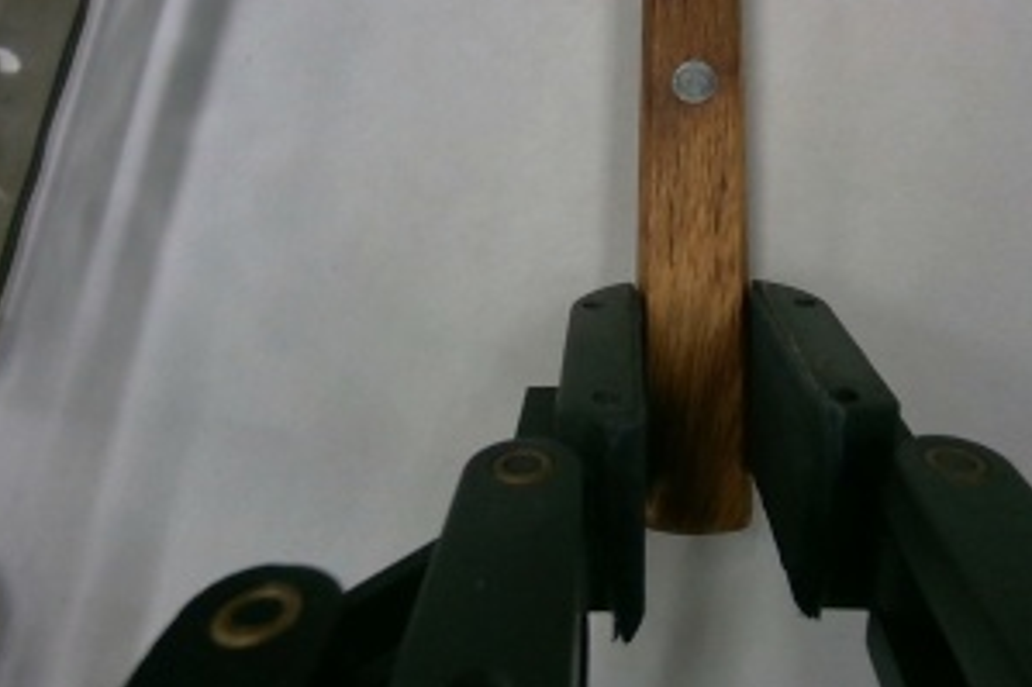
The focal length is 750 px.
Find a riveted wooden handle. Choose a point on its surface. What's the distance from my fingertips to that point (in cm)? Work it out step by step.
Where the fingertips would meet: at (695, 343), depth: about 11.4 cm
Riveted wooden handle: at (688, 233), depth: about 9.1 cm
Forward = object depth - fingertip depth = 9.1 - 11.4 = -2.3 cm
Right of the fingertips: about -0.3 cm
Down from the fingertips: about -1.5 cm
Distance = sqrt(forward^2 + right^2 + down^2) = sqrt((-2.3)^2 + (-0.3)^2 + (-1.5)^2) = 2.8 cm
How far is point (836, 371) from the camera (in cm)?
7.3
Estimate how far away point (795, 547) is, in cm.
7.4
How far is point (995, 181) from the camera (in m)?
0.11
